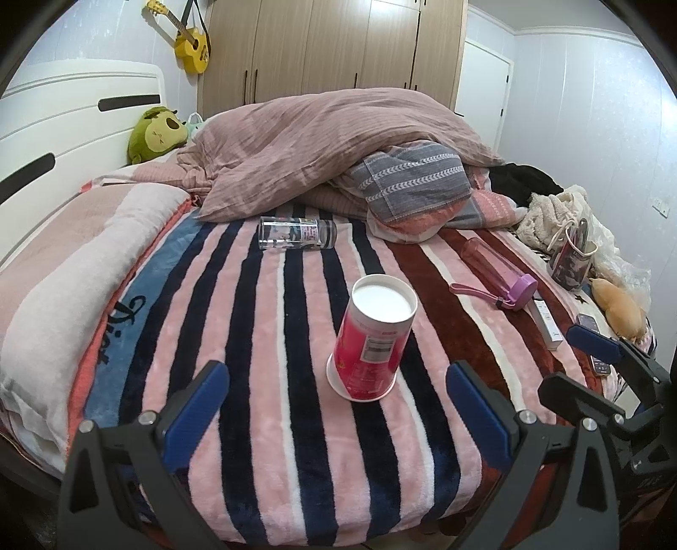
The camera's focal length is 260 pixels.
**What's the distance to the spot at <291, 161> from the camera position in inches? Format: JSON**
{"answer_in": 21.8}

**Report the depth value at the spot at <190, 364>. Use inches. Format: JSON**
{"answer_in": 10.3}

**For this image, is the camera closer to the spot at <513, 146> or not, when compared with the spot at <357, 351>? Format: JSON**
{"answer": false}

**Find the depth of the spot at <292, 459>. Use inches. Format: JSON**
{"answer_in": 8.1}

**Is the spot at <437, 221> located more distant from the camera compared to the spot at <411, 81>? Format: JSON**
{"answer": false}

